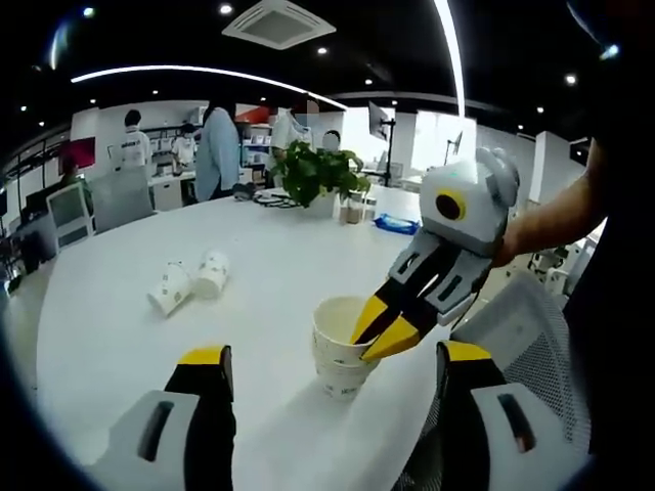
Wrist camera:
camera depth of the stacked paper cups at <338, 360> (feet): 0.5
camera depth of point <185, 133> (feet): 12.2
camera depth of point <235, 235> (feet): 2.1
